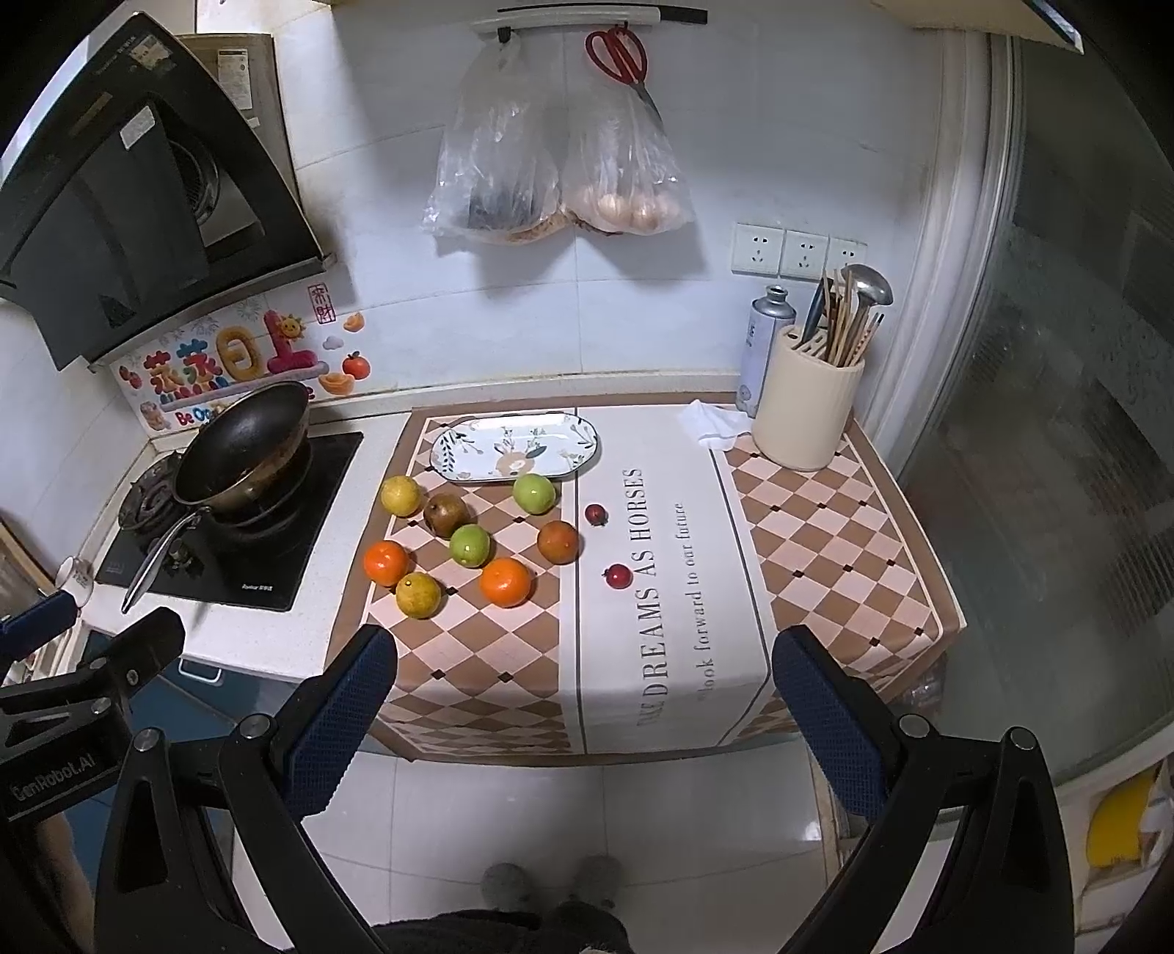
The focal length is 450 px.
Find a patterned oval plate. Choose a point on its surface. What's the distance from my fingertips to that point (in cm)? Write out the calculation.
Where the fingertips would meet: at (587, 623), depth ≈ 12.9 cm
Patterned oval plate: at (499, 448), depth ≈ 75.4 cm
Forward = object depth − fingertip depth = 75.4 − 12.9 = 62.5 cm
Right of the fingertips ≈ -14.4 cm
Down from the fingertips ≈ -12.0 cm
Distance = √(forward² + right² + down²) = √(62.5² + (-14.4)² + (-12.0)²) = 65.3 cm
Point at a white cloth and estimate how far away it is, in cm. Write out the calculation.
Pixel: (715, 428)
Opposite edges: (678, 418), (741, 434)
Apparent size = √((741 − 678)² + (434 − 418)²) = 65 px
Real size ≈ 11.7 cm
Depth = focal length × real size ÷ apparent size = 450 × 11.7 ÷ 65 = 81.0 cm
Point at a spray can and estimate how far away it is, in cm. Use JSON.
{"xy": [772, 312], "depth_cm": 65.5}
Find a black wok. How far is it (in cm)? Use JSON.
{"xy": [246, 448], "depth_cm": 70.2}
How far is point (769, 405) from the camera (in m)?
0.68
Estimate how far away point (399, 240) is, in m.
0.62
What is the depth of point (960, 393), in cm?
59.7
